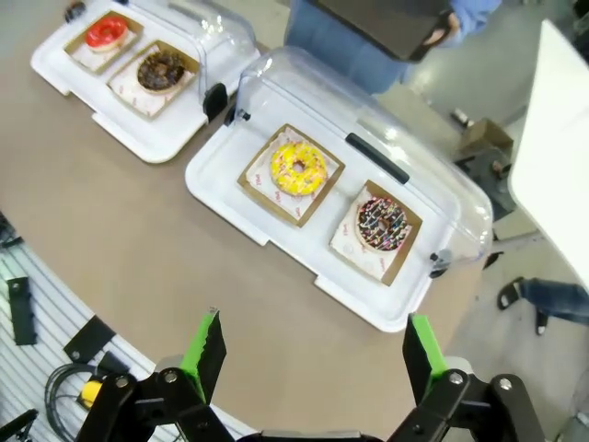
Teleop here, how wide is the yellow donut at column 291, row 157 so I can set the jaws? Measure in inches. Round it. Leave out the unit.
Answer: 4
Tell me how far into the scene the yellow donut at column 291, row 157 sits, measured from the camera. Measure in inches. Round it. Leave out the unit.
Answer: 21
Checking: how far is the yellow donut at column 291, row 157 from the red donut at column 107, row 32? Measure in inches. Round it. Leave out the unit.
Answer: 19
